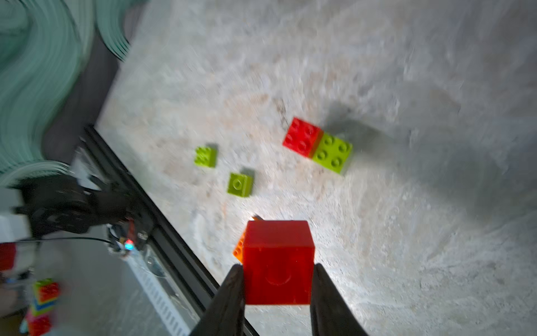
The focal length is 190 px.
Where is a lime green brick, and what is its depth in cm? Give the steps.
Location: (205, 153)
Edges: (196, 155), (216, 158)
Size in pixels = sqrt((216 - 196)**2 + (158 - 155)**2) = 20 px
Physical size ~ 3.2 cm
Distance from the camera = focal length * physical size / size in pixels = 190 * 3.2 / 20 = 30.4 cm
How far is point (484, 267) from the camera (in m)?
0.185
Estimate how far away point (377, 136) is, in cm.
22.7
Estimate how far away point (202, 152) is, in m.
0.304
